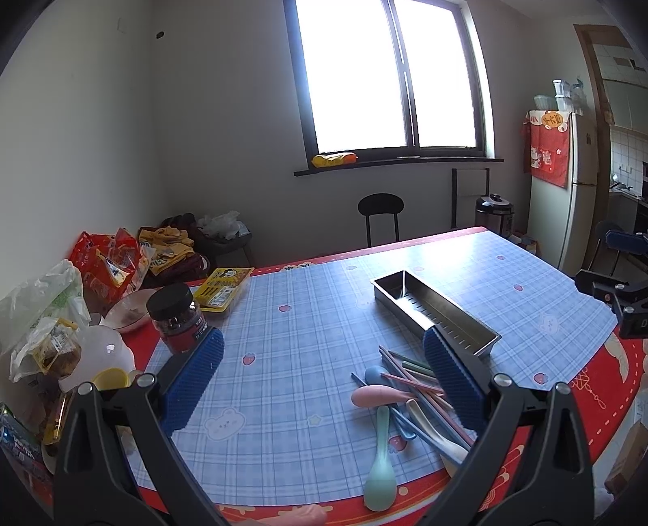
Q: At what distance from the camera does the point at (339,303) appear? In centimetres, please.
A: 54.6 cm
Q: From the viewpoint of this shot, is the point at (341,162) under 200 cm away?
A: yes
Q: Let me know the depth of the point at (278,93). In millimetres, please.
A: 1138 mm
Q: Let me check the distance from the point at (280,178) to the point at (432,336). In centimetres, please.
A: 135.5 cm
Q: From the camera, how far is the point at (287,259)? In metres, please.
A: 1.504 m
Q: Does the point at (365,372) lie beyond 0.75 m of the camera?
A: no
